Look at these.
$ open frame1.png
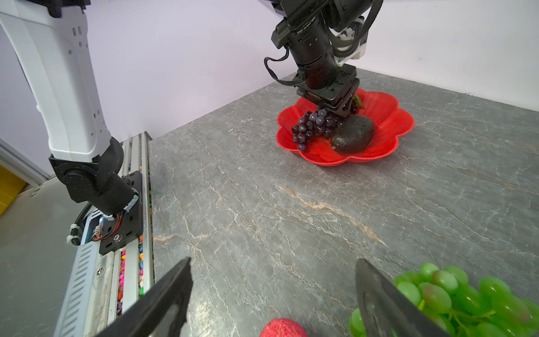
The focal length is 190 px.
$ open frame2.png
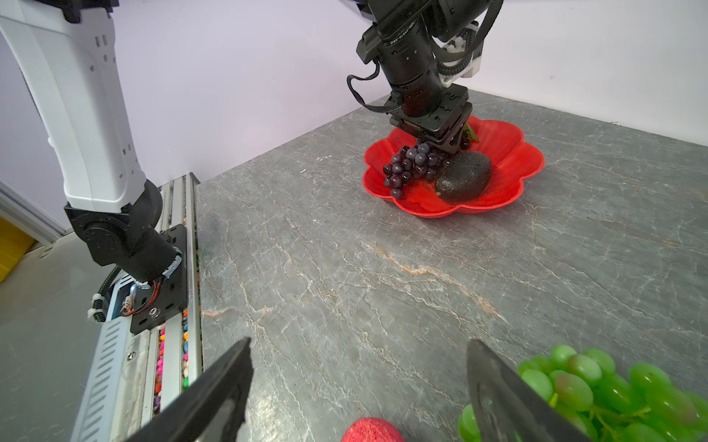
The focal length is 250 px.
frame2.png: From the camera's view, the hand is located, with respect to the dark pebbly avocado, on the left.
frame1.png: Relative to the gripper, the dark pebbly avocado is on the right.
